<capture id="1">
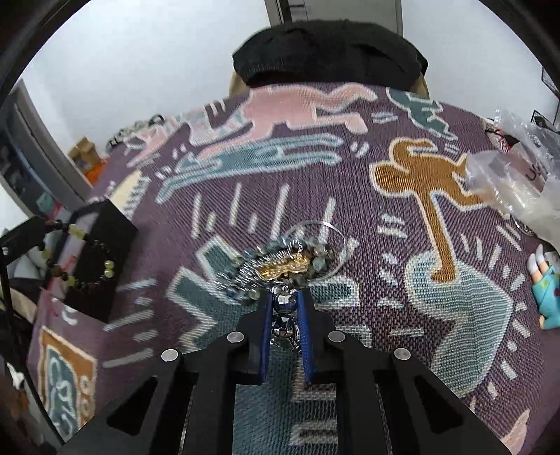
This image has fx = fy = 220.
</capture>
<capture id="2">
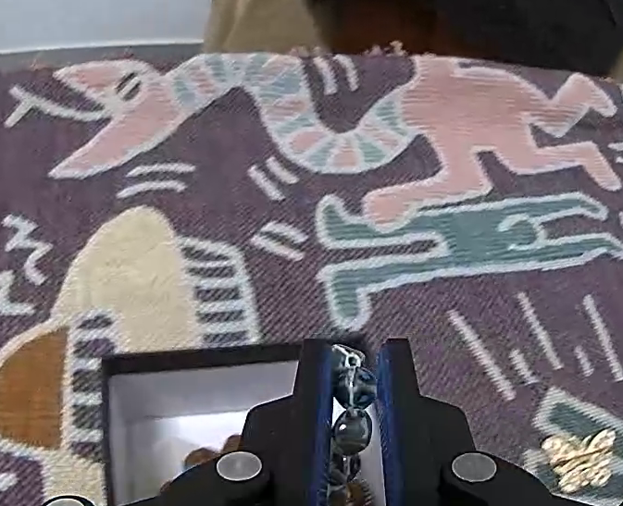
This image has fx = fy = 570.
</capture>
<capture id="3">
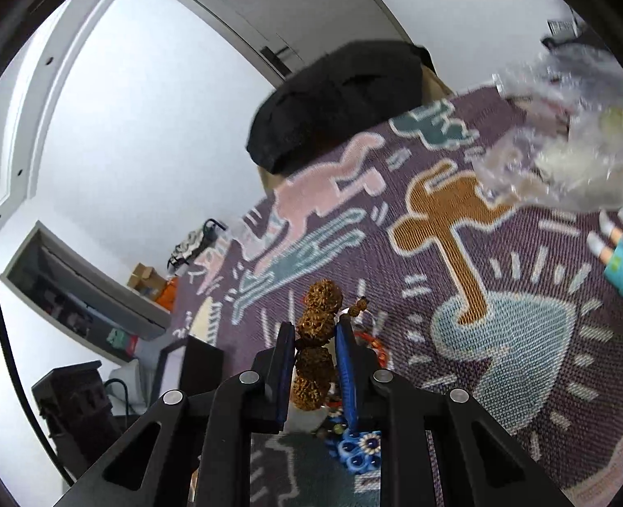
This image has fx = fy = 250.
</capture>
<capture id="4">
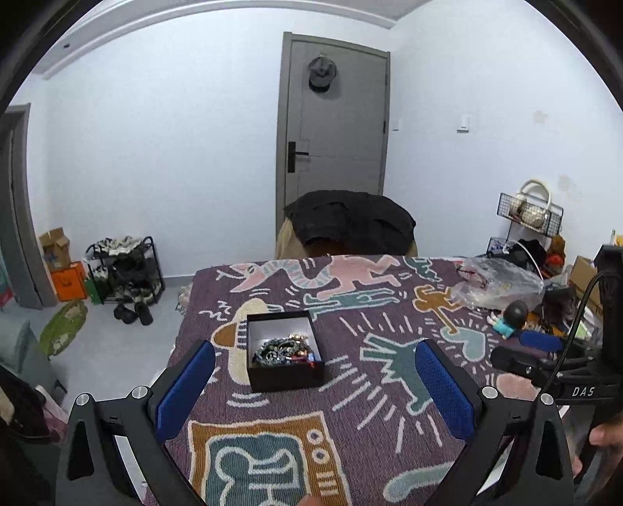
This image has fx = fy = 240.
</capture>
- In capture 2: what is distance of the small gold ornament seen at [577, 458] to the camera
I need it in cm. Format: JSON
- {"estimate_cm": 25.7}
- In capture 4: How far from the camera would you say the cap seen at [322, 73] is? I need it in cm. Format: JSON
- {"estimate_cm": 124.2}
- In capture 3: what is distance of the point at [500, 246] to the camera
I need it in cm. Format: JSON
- {"estimate_cm": 16.4}
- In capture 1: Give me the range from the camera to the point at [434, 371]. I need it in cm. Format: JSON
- {"estimate_cm": 9.5}
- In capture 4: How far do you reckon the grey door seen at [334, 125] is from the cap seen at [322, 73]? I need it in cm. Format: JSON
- {"estimate_cm": 43.3}
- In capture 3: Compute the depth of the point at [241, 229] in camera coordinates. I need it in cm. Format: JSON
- {"estimate_cm": 47.6}
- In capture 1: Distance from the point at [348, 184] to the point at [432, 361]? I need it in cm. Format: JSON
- {"estimate_cm": 16.5}
